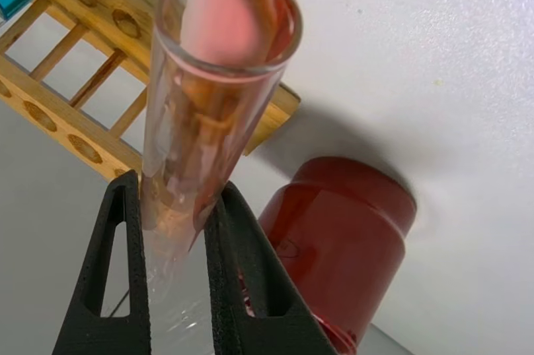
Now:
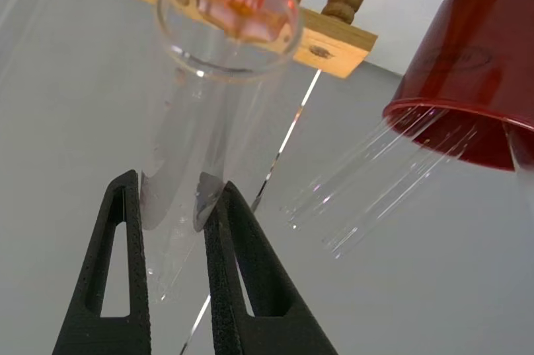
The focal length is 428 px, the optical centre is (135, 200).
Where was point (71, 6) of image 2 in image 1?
out of view
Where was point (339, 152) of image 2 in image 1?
[190, 289]
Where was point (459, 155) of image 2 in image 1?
hidden
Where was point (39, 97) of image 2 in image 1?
out of view
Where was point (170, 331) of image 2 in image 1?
out of view
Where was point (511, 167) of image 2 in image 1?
hidden
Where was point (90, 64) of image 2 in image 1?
out of view
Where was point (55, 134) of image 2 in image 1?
out of view
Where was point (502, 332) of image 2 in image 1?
out of view
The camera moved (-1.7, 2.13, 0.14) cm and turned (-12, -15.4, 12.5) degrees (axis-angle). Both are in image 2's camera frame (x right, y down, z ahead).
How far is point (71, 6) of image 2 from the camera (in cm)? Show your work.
Match in image 1: out of view, so can't triangulate
Estimated depth ≈ 43.6 cm
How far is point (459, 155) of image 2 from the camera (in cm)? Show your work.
Match in image 1: hidden, so can't triangulate
Estimated depth ≈ 24.4 cm
